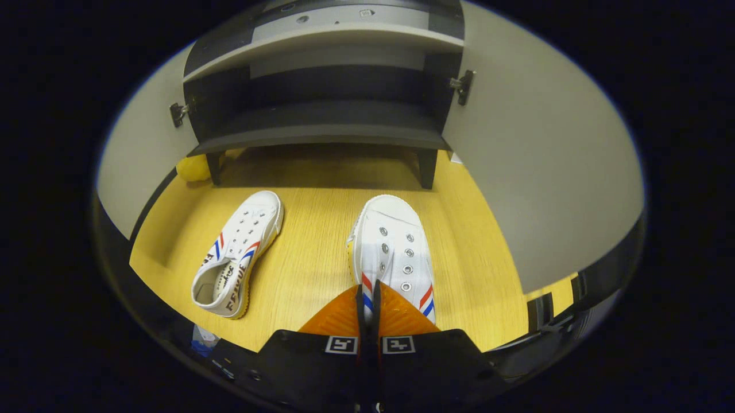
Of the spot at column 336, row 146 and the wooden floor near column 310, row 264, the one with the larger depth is the spot at column 336, row 146.
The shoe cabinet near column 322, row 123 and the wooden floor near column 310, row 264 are 237mm apart.
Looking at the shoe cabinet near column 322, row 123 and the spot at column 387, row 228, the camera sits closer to the spot at column 387, row 228.
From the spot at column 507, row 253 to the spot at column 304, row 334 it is 346mm.
